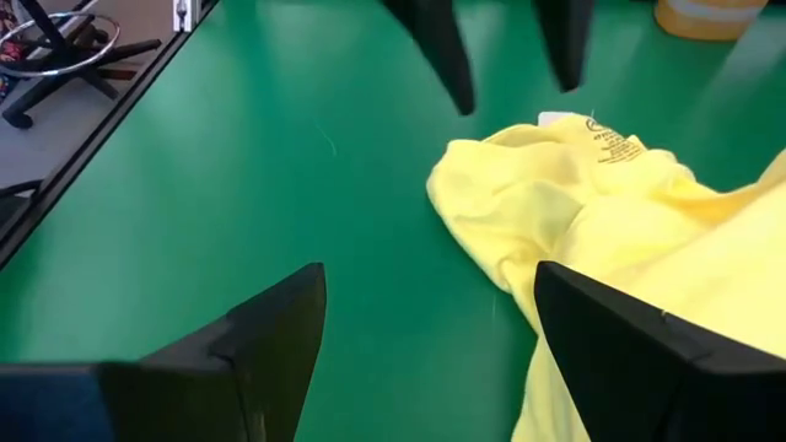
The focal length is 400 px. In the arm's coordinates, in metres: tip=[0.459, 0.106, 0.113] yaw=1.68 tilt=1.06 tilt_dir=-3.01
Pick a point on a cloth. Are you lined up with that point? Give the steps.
Cloth: at (558, 192)
Where the gripper would land if lowered straight down: (420, 400)
Gap right in the image ≈ 0.075 m
Gap up in the image ≈ 0.087 m
Image right, in the arm's axes = (cos(yaw), sin(yaw)) = (cos(1.68), sin(1.68)) = (-0.109, 0.994)
Image up, in the arm's axes = (-sin(yaw), cos(yaw)) = (-0.994, -0.109)
Move = gap right × image right + gap up × image up = 0.075 × (-0.109, 0.994) + 0.087 × (-0.994, -0.109) = (-0.095, 0.065) m
Target = tip + move = (0.459, 0.106) + (-0.095, 0.065) = (0.364, 0.171) m
Distance to move = √((-0.095)² + 0.065²) = 0.115 m
Lined up (within 0.02 m)? 0.115 ≥ 0.02, so no
